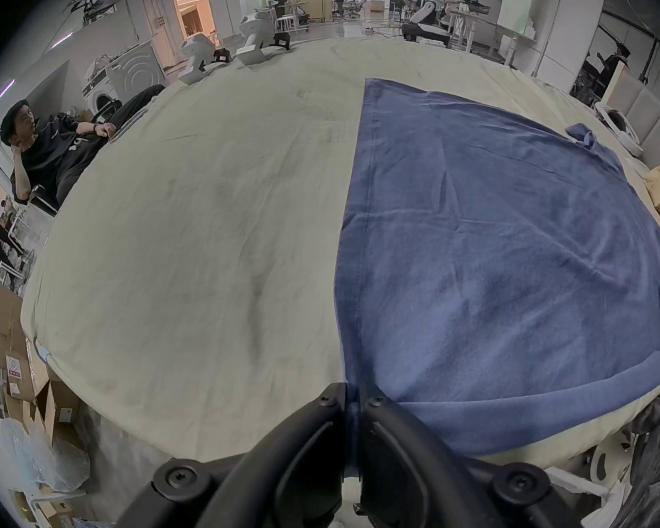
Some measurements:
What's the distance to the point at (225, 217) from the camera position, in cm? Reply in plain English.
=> The point at (225, 217) is at a depth of 19.8 centimetres.
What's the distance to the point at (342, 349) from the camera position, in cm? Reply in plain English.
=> The point at (342, 349) is at a depth of 13.2 centimetres.
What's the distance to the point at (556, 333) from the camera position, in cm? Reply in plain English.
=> The point at (556, 333) is at a depth of 11.3 centimetres.
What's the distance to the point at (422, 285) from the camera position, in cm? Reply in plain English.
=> The point at (422, 285) is at a depth of 14.3 centimetres.
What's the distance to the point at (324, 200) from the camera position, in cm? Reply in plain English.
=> The point at (324, 200) is at a depth of 19.5 centimetres.
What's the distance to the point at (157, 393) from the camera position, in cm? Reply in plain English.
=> The point at (157, 393) is at a depth of 13.0 centimetres.
